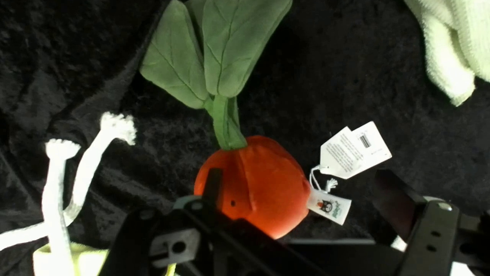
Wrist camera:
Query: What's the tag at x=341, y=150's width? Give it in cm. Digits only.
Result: 4.0
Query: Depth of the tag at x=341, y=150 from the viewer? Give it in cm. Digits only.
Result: 22.7
